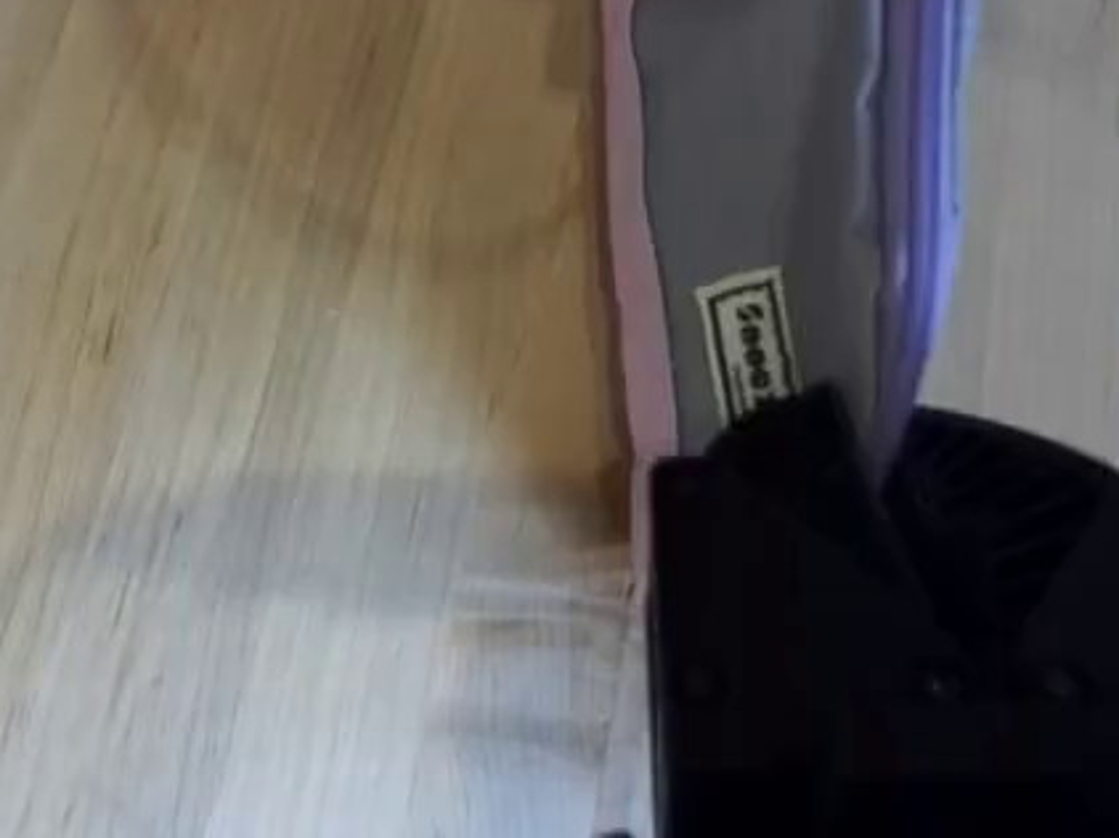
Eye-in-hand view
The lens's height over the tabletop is 26.4 centimetres.
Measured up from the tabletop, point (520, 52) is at 0.0 centimetres.
